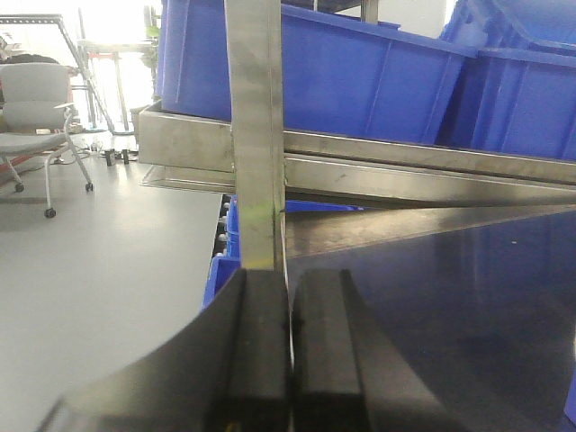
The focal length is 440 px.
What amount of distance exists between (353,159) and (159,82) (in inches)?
11.55

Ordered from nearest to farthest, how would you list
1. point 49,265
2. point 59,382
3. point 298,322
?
point 298,322 → point 59,382 → point 49,265

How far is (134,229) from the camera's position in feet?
6.99

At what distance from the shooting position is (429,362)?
12.25 inches

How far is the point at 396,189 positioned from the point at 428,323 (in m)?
0.29

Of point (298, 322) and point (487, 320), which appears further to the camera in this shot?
point (487, 320)

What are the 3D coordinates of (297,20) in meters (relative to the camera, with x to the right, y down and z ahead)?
(0.028, -0.240, 0.610)

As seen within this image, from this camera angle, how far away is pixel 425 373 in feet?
0.99

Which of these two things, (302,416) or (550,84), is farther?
(550,84)

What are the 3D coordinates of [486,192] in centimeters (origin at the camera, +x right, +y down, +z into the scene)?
(29.0, -0.5, 62.2)

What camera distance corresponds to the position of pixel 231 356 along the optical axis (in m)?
0.08

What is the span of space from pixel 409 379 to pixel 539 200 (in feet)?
2.14

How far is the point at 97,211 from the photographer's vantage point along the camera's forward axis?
236.3 cm

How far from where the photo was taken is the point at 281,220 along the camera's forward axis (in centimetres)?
56.2

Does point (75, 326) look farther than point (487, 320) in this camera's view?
Yes

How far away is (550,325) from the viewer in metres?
0.34

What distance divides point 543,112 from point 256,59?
43.9 cm

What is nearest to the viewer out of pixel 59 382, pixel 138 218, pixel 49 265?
pixel 59 382

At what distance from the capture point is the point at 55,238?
2034 mm

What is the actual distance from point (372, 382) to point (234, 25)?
486mm

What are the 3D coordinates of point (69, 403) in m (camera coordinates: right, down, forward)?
(-0.028, 0.028, 0.061)

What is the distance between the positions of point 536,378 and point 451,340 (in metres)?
0.06

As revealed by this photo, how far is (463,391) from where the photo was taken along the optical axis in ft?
0.94
